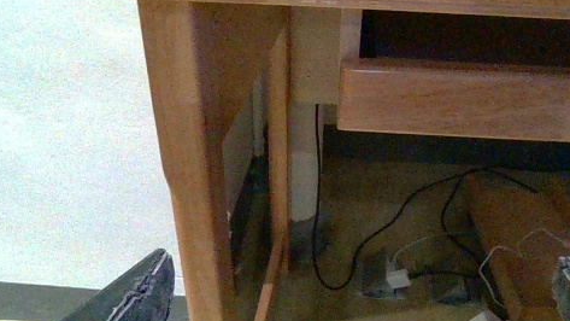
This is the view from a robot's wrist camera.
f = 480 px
How far do I shift left or right to line up with the table leg at pixel (201,225) in metres? Answer in a sentence.
=> Lining my fingers up with the table leg at pixel (201,225) takes a sideways move of 0.108 m left.
Is the table leg at pixel (201,225) still farther away than 0.1 m along the line the tool tip is pointing?
=> Yes
